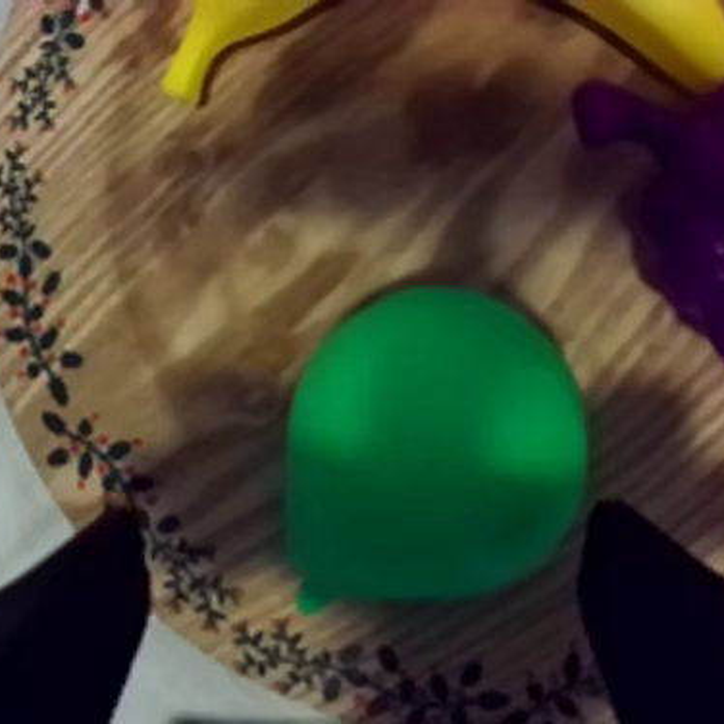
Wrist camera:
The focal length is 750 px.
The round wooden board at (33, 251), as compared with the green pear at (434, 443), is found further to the left in the image.
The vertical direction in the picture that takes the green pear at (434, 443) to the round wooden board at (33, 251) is up.
